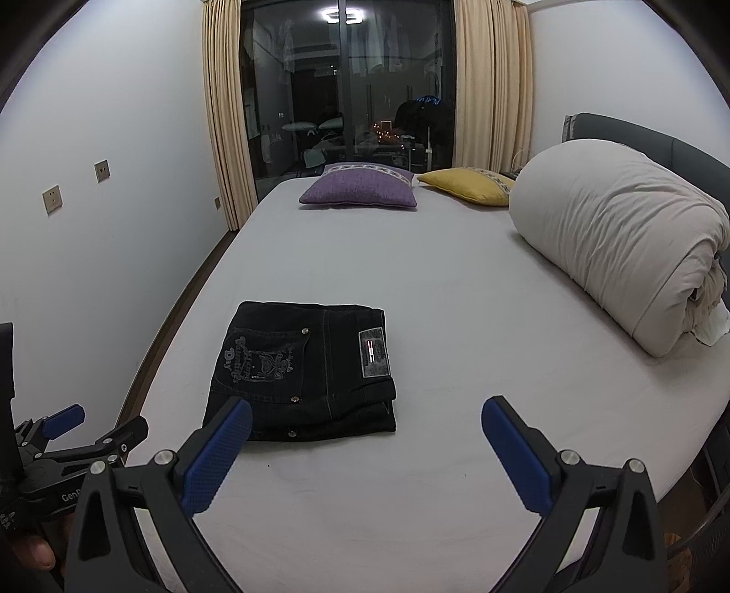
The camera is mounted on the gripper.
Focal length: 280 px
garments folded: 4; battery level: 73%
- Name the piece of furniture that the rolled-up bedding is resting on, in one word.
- Bed
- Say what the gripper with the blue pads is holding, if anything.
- The gripper is open and isn't holding anything.
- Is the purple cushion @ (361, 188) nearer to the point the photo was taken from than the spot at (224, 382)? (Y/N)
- N
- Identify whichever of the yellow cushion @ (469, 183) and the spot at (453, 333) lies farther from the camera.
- It's the yellow cushion @ (469, 183).
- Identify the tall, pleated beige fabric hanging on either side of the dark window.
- A pair of curtains
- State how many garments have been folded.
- 4 garments have been folded.
